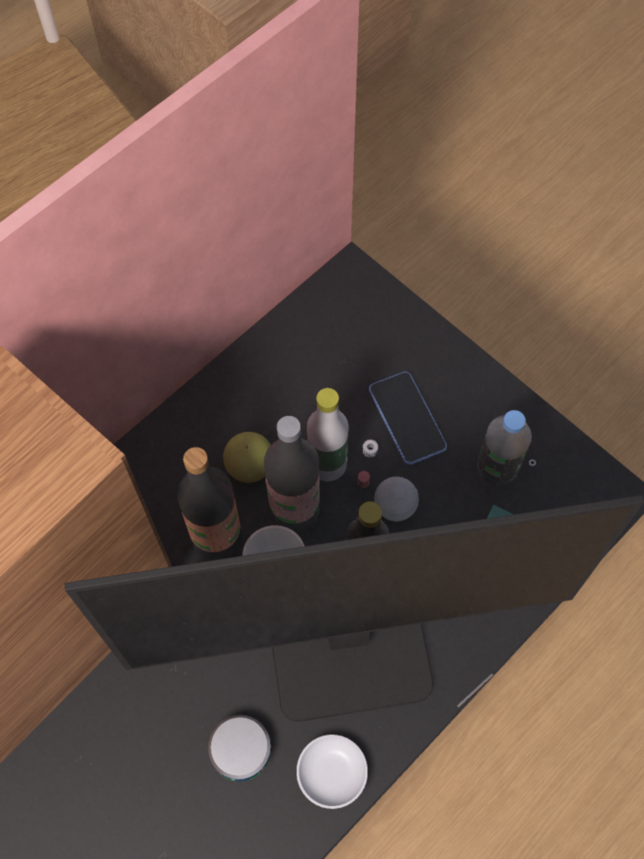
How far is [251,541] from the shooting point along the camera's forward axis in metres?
1.58

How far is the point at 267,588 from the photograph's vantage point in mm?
1218

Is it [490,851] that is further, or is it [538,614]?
[490,851]

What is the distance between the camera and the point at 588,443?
1.73 m

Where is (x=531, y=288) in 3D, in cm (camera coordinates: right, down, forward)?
(49.2, -33.2, 258.4)

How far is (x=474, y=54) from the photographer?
2882mm

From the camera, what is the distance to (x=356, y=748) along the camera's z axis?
1.51m

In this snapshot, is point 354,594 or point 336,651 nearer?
point 354,594

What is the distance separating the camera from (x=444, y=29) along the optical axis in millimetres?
2918

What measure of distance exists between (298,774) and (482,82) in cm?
197.2

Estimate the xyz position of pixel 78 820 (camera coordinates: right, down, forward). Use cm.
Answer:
(-33.2, 53.2, 149.4)

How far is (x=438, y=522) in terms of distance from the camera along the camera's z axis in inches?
65.80

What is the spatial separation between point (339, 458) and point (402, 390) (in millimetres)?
193

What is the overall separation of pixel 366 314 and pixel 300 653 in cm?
57.8

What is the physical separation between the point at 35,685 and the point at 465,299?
148.4 cm

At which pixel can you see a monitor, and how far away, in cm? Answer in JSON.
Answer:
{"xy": [351, 601], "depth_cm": 132.4}

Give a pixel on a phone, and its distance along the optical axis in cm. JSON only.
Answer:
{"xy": [407, 418], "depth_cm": 173.5}

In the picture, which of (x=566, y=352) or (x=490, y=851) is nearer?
(x=490, y=851)

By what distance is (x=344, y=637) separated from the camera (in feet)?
4.98
